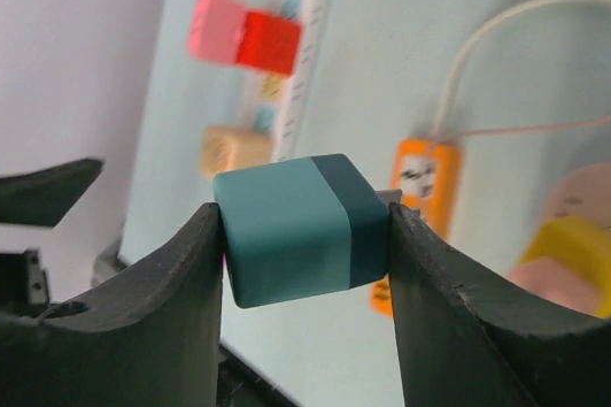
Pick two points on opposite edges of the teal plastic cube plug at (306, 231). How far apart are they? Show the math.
Actual span ≈ 4.1 cm
Endpoints: (294, 159), (318, 294)
Apparent span = √((318 − 294)² + (294 − 159)²) = 137 px
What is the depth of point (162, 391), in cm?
7.2
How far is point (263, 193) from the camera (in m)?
0.138
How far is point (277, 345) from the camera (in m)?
0.575
